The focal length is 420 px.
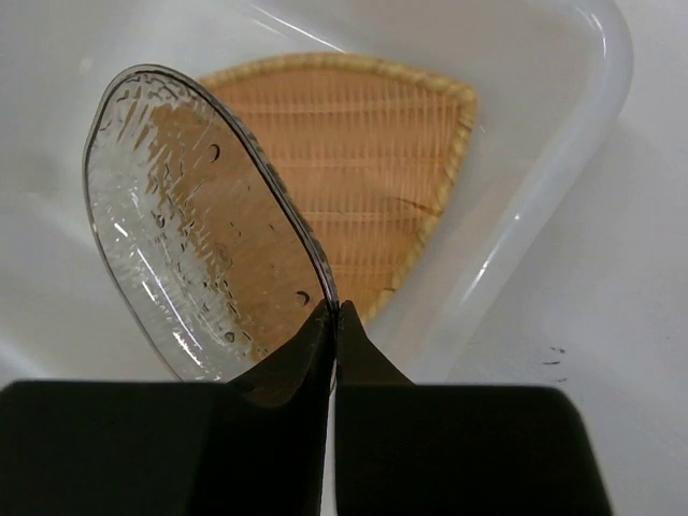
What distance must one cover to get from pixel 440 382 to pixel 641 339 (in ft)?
0.476

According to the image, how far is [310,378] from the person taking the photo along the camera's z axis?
0.261ft

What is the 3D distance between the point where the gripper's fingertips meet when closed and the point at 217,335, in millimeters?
62

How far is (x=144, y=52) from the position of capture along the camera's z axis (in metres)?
0.339

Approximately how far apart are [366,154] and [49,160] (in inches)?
11.00

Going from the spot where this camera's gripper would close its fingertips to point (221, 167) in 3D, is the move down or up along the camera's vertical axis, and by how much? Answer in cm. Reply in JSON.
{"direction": "up", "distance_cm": 5.0}

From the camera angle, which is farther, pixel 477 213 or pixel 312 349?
pixel 477 213

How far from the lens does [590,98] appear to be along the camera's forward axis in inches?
11.39

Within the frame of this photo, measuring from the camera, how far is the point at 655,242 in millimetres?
290

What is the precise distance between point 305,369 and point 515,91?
0.281 metres

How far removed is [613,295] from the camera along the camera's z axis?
0.297 meters

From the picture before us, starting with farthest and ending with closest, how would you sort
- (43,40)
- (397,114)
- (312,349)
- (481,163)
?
1. (43,40)
2. (481,163)
3. (397,114)
4. (312,349)

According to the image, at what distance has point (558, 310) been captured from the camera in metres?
0.304

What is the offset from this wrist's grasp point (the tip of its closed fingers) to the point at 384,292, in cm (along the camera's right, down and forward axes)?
(2.6, 0.6, 13.3)

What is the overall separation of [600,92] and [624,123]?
0.087 ft

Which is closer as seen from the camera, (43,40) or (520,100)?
(520,100)

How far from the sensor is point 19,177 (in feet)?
1.205

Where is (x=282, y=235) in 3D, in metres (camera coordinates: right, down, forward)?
(-0.024, -0.007, 0.145)

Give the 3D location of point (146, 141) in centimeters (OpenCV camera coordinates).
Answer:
(-7.8, -4.3, 15.8)

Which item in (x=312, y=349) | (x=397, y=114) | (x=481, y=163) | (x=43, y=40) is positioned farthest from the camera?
(x=43, y=40)

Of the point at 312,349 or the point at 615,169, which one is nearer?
the point at 312,349

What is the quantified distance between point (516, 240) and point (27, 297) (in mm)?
420

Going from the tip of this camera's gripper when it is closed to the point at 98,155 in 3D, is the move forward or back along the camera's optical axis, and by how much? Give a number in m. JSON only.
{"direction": "forward", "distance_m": 0.023}

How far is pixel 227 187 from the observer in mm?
148

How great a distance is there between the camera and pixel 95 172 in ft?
0.580

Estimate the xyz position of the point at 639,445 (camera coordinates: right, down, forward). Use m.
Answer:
(0.206, 0.138, 0.301)

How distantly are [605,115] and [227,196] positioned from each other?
27.0 cm
